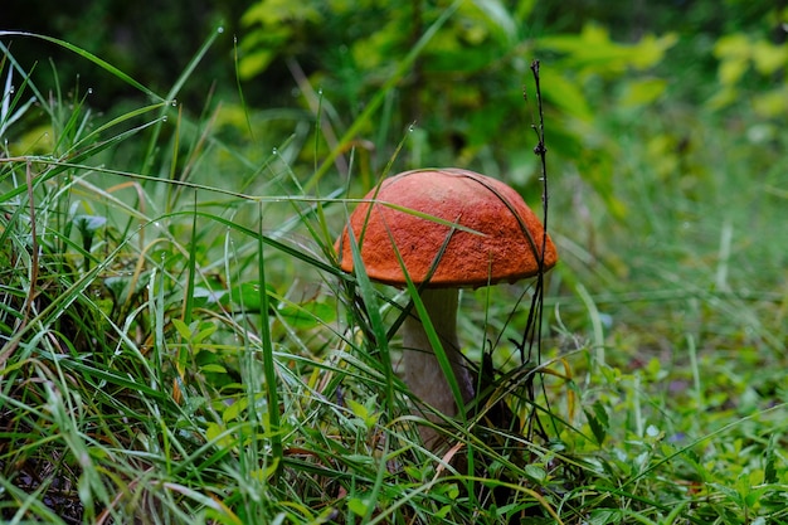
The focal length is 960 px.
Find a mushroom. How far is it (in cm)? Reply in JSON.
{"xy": [443, 261], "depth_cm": 41.0}
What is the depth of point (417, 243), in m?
0.414
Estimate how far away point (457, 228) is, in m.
0.410
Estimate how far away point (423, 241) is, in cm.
41.4
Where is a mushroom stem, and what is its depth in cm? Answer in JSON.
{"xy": [427, 360], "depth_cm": 46.4}
